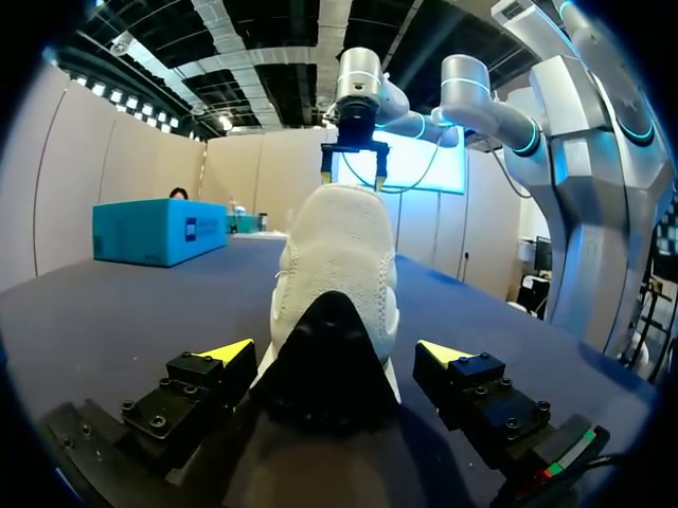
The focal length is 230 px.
The offset in depth of pixel (x=492, y=239) relative to pixel (x=480, y=338) is 195.4 cm.
